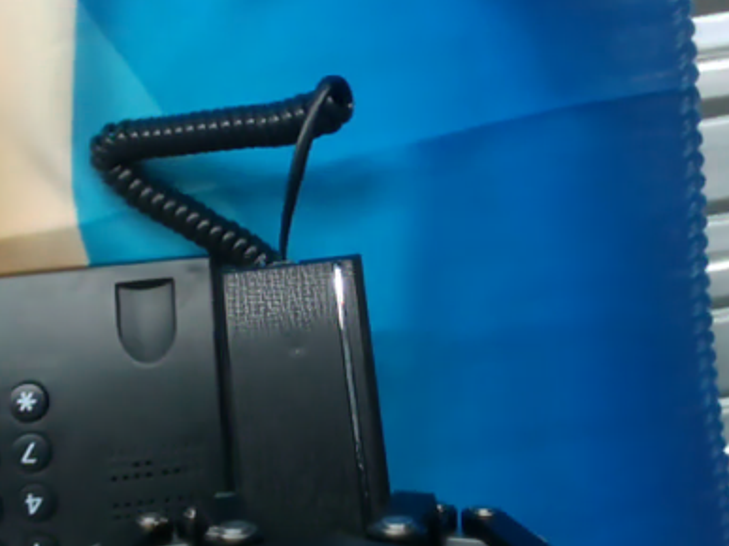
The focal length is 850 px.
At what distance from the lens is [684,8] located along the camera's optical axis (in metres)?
0.319

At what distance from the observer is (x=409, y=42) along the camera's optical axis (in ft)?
1.034

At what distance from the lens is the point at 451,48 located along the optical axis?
316 mm

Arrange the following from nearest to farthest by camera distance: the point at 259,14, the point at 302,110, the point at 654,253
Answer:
the point at 302,110 → the point at 259,14 → the point at 654,253

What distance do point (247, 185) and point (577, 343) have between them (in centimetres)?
14.2

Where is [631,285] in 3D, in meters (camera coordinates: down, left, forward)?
(0.005, -0.104, 0.335)

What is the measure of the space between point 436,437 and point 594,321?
77mm

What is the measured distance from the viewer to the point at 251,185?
31.9 centimetres

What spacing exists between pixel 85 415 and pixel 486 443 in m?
0.156

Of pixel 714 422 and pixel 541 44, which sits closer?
pixel 541 44

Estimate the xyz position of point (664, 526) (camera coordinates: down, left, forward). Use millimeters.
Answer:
(103, -122, 353)

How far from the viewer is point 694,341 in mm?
341

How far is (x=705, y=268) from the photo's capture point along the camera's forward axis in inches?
13.26

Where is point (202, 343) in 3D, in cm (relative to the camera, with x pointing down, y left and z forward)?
(2.6, 6.0, 31.0)

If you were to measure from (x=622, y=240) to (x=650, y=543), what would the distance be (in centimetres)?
12.7

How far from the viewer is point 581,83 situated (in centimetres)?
32.0

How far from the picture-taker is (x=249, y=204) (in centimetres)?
32.0

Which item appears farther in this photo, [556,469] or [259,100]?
[556,469]

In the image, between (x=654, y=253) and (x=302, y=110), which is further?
(x=654, y=253)

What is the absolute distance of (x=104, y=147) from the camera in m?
0.298

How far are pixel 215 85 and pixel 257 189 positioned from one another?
4.1 cm

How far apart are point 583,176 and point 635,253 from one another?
0.121 ft

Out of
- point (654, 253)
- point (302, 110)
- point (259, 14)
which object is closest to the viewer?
point (302, 110)
